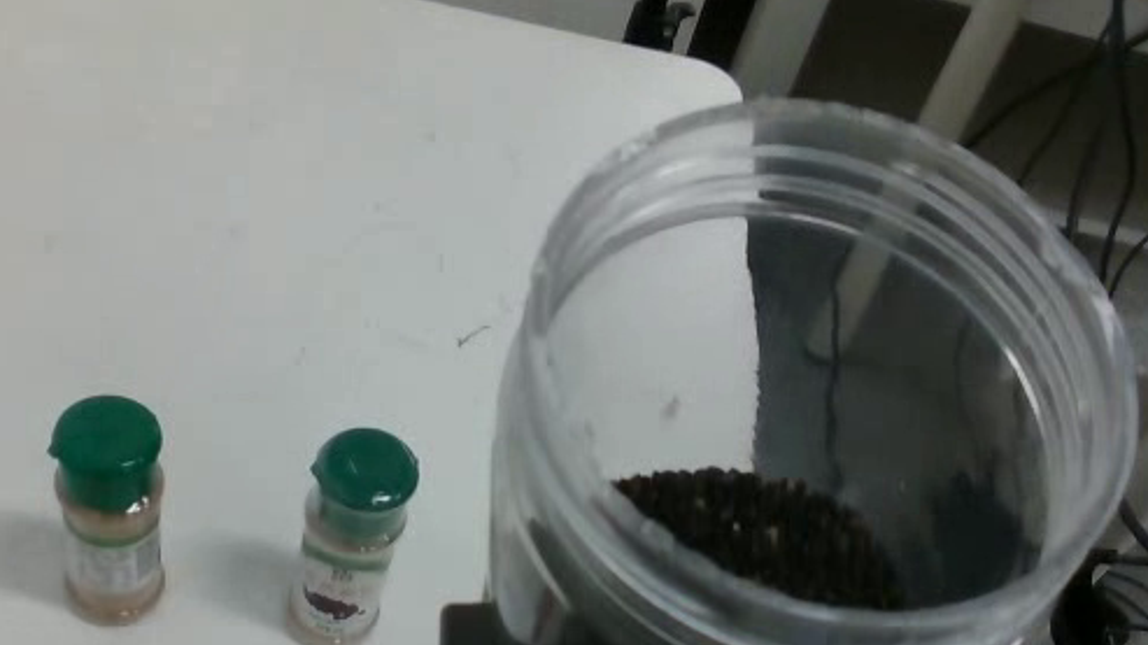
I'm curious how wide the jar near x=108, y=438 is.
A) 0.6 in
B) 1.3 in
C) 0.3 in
B)
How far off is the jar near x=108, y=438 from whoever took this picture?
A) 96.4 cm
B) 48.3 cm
B)
